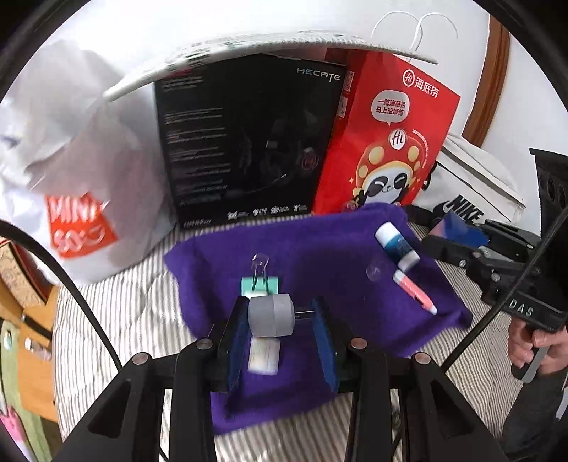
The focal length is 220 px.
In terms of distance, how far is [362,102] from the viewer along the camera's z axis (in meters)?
0.204

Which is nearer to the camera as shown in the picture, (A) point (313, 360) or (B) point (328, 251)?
(A) point (313, 360)

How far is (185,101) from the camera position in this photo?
16.4 cm

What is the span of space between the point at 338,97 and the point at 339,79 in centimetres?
2.4

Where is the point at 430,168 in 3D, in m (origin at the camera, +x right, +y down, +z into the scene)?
(0.287, -0.146, 0.323)

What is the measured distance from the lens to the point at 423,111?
227mm

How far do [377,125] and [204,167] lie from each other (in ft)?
0.746

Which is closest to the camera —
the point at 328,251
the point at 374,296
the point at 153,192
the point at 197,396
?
the point at 197,396

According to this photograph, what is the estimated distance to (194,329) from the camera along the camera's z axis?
0.579 ft

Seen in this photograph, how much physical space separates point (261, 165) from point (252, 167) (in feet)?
0.034

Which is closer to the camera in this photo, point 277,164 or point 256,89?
point 256,89

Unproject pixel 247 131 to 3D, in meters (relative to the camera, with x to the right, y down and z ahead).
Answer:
(-0.036, -0.126, 0.215)

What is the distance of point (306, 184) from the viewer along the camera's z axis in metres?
0.302

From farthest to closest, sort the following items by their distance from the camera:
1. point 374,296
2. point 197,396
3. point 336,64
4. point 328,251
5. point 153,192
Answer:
point 328,251 > point 374,296 > point 153,192 > point 336,64 > point 197,396

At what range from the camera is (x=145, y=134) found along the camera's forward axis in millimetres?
181

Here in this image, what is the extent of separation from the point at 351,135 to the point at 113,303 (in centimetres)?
37.4

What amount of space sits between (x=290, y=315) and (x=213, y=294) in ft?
0.499

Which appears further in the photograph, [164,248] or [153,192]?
[164,248]

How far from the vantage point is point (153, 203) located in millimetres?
234

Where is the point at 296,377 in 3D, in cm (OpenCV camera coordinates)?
(1.7, 13.2, 19.0)

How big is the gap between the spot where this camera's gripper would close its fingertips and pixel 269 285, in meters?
0.109

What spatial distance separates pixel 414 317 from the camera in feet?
0.802

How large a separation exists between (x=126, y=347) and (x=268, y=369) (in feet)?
0.543

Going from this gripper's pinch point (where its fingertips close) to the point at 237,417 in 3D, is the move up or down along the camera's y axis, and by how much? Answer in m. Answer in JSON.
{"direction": "down", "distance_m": 0.105}

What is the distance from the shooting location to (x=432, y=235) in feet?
0.444

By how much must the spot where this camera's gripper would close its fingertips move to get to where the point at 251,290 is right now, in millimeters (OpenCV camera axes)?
(-30, 14, 99)

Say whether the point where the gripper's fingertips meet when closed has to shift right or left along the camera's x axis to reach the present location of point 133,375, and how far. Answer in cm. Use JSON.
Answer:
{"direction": "left", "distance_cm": 5.2}
